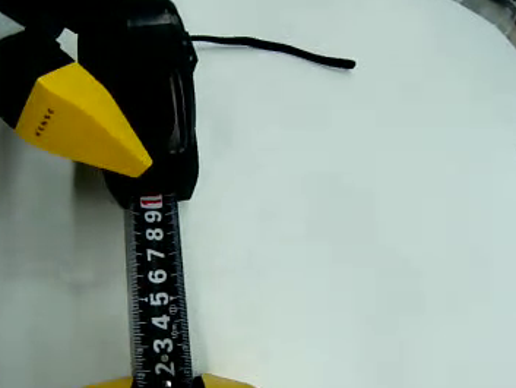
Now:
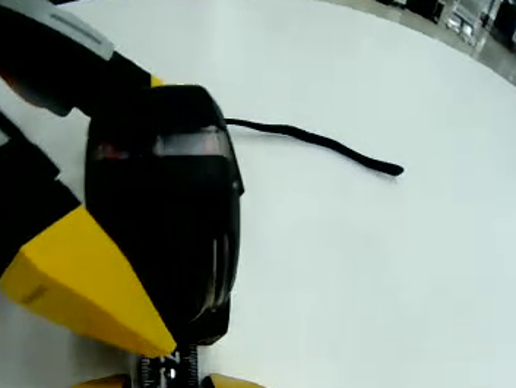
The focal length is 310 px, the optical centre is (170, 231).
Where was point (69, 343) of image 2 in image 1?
[68, 215]
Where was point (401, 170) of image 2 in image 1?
[354, 64]
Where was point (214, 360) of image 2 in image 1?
[195, 212]
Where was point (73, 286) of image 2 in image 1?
[69, 99]
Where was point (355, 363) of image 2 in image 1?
[330, 215]
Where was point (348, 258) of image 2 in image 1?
[309, 130]
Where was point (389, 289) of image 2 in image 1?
[353, 156]
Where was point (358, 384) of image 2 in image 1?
[336, 233]
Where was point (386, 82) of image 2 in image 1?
[342, 7]
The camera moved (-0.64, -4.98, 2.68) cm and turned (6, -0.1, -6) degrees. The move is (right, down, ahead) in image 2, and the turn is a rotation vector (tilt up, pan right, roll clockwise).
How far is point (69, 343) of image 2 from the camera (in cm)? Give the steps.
In image 1: (68, 215)
Lens distortion: too large to triangulate
Depth ≈ 13.4 cm
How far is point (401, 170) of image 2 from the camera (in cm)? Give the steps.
In image 1: (354, 64)
Lens distortion: too large to triangulate
Depth ≈ 17.2 cm
